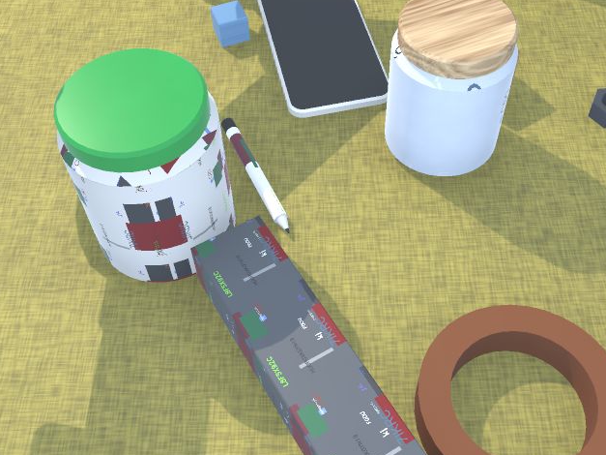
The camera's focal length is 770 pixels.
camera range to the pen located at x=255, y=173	0.516 m.
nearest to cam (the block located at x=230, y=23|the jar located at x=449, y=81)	The jar.
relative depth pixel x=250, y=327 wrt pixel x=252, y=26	-0.203 m.
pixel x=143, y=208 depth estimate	0.411 m.
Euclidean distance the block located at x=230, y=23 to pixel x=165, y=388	0.292 m.
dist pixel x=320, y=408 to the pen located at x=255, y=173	0.185 m.
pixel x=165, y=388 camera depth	0.436 m.
